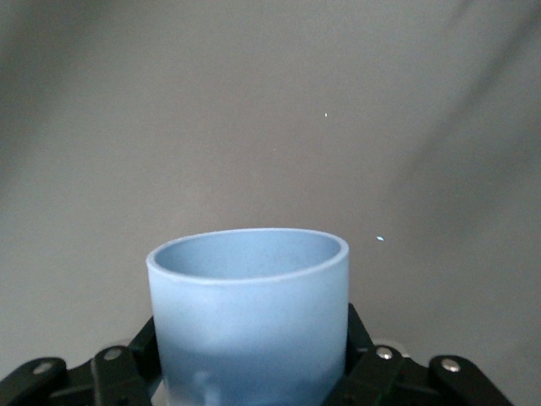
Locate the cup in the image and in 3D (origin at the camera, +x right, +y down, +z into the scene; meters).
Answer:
(249, 296), at (-0.007, 0.026, 0.093)

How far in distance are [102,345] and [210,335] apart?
0.487 meters

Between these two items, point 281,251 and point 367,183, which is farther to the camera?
point 367,183

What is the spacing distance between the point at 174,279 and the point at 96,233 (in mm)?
420

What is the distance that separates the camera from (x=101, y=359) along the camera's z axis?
10.8 cm

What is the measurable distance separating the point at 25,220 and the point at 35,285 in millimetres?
101

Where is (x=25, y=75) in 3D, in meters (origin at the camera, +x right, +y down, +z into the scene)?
(-0.331, -0.173, 0.435)

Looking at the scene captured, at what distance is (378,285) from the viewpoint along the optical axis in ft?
1.332

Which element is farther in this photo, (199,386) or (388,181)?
(388,181)

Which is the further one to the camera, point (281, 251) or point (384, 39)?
point (384, 39)

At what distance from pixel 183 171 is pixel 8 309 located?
1.217 feet

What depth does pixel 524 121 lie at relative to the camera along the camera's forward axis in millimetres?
350

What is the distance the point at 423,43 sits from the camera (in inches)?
13.92

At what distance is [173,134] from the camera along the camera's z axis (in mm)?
416

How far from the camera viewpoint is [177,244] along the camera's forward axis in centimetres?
14.4

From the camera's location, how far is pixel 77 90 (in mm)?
427

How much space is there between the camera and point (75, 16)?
0.411 m

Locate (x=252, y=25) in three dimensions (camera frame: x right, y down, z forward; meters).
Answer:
(-0.024, -0.208, 0.379)
